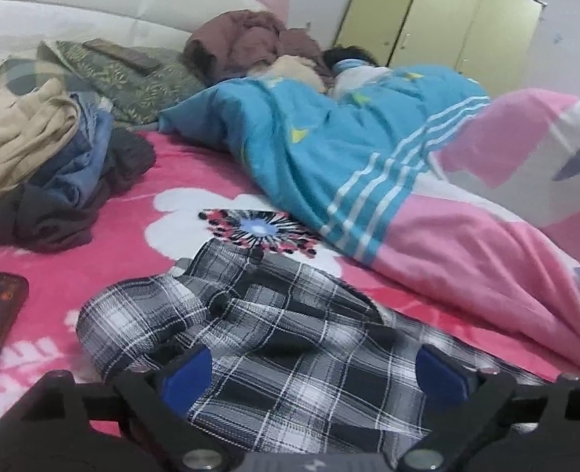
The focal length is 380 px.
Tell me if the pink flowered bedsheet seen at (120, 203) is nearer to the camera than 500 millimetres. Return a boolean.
True
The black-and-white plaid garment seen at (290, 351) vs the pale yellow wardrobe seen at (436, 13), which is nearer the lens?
The black-and-white plaid garment.
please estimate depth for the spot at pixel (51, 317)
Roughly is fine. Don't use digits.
Two hundred seven millimetres.
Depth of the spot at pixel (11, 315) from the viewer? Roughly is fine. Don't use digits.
One hundred eighty-six millimetres.
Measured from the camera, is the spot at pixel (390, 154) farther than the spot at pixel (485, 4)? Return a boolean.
False
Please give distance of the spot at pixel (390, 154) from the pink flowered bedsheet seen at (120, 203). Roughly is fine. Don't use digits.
Four hundred seventy-one millimetres.
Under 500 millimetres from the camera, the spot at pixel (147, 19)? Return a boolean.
False
